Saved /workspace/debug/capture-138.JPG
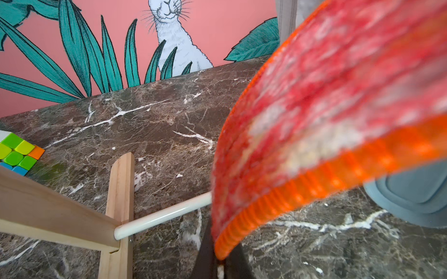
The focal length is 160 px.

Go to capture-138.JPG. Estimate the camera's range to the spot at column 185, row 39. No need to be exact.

38 cm

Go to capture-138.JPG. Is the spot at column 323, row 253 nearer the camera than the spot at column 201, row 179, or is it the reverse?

the spot at column 323, row 253

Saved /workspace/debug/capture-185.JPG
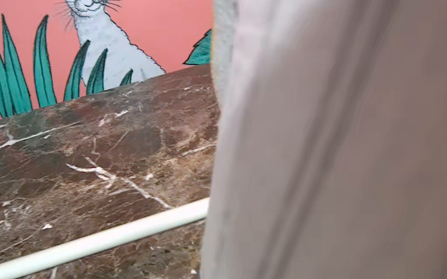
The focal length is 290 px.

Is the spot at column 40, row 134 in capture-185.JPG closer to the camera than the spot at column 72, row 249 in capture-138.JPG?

nope

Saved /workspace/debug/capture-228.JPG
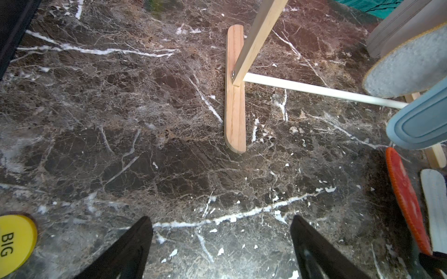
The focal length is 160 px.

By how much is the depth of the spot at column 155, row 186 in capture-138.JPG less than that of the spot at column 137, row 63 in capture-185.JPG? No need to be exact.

25 cm

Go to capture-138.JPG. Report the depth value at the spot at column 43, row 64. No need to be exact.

33 cm

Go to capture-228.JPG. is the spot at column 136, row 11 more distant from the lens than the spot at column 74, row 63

yep

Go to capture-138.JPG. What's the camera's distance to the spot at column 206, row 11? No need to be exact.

35 cm

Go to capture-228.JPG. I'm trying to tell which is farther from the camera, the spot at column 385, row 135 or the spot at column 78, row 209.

the spot at column 385, row 135

